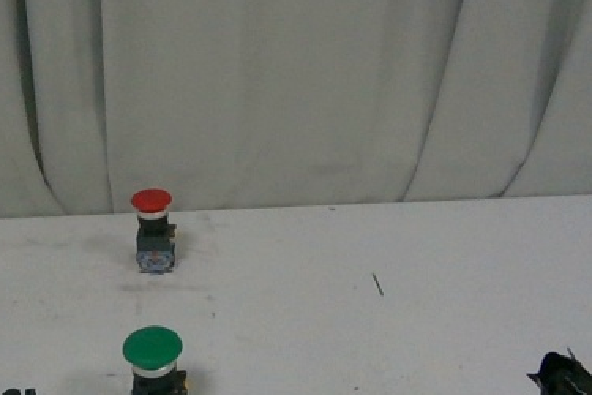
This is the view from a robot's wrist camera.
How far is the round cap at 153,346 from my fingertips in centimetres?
Around 30.6 centimeters, I'd say.
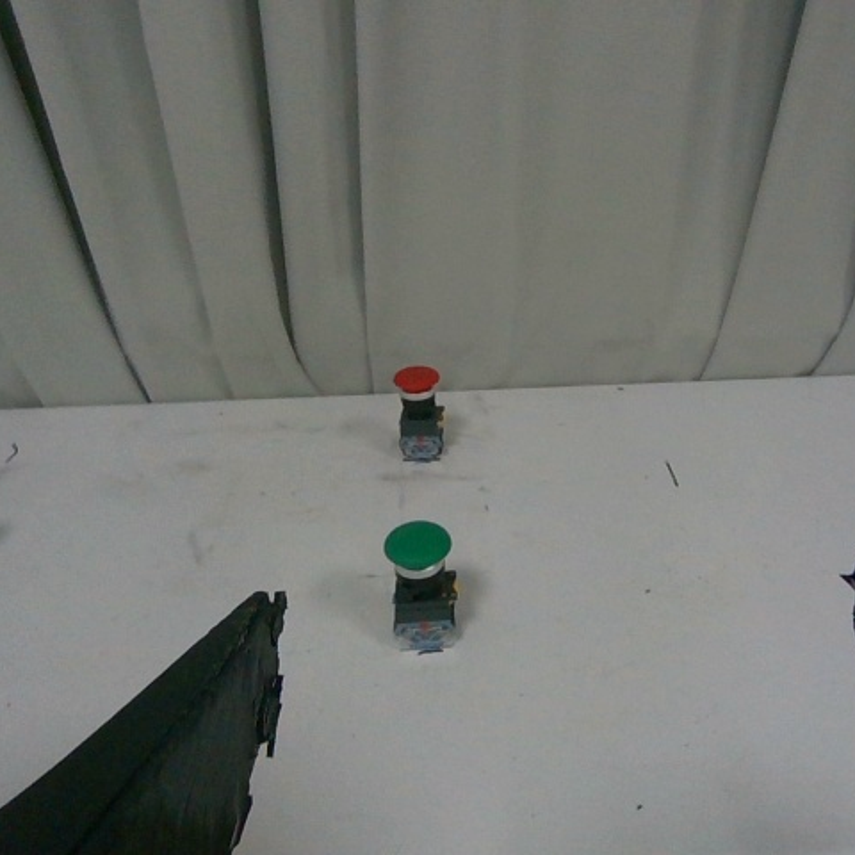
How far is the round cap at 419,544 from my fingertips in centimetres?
Around 30.6 centimeters, I'd say.
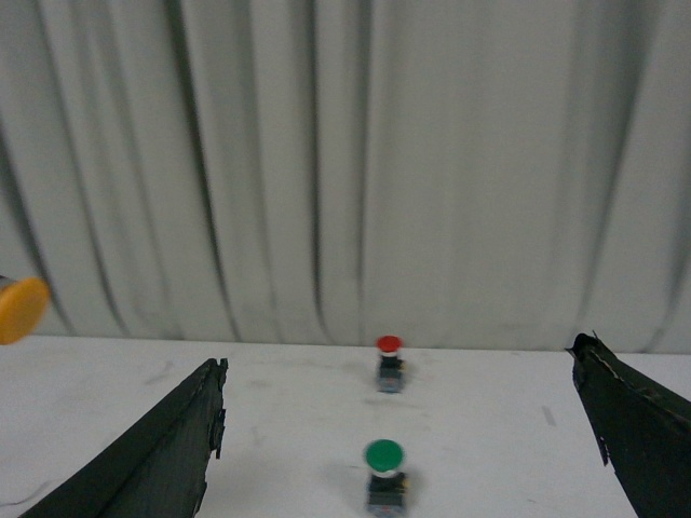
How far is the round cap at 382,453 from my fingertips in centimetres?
Around 33.6 centimeters, I'd say.
